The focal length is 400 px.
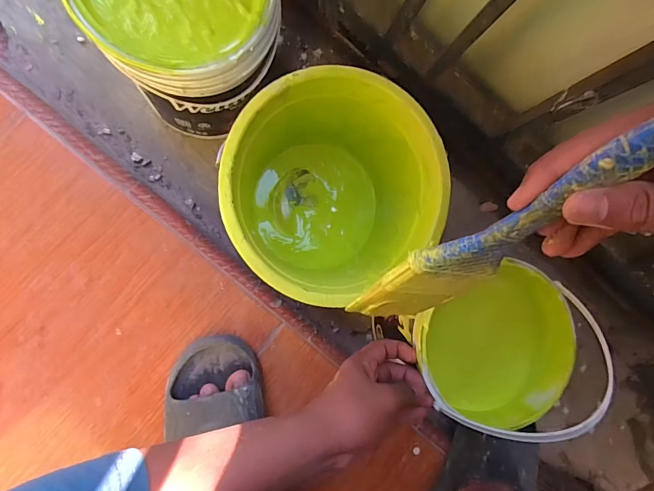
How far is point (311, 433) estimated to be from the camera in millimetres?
324

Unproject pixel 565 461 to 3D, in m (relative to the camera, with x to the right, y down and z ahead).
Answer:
(0.384, 0.348, 0.647)

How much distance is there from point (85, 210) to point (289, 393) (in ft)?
1.11

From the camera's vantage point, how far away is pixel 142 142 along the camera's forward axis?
0.55 metres

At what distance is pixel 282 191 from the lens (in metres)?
0.56

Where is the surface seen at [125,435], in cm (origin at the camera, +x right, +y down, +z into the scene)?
(-24.5, 23.1, 48.8)

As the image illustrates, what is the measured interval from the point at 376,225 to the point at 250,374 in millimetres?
264

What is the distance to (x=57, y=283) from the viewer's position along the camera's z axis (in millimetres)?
478

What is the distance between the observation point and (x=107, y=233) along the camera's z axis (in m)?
0.49

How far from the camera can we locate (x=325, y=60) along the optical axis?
59.6cm

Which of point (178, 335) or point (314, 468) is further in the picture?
point (178, 335)

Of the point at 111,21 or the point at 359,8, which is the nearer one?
the point at 111,21

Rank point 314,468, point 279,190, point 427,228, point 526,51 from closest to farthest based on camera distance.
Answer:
point 314,468 < point 427,228 < point 526,51 < point 279,190

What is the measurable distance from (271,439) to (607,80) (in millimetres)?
403

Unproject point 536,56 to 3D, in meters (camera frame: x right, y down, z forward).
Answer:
(0.240, -0.217, 0.460)

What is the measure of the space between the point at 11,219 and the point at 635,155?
1.916 feet

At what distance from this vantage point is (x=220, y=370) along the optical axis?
49.2 cm

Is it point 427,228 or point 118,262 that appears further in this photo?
point 118,262

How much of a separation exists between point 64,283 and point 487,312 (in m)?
0.52

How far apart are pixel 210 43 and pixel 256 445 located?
0.34 meters

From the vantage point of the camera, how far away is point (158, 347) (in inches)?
19.41

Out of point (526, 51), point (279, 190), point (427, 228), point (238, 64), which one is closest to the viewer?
point (238, 64)

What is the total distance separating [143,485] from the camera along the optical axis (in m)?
0.25
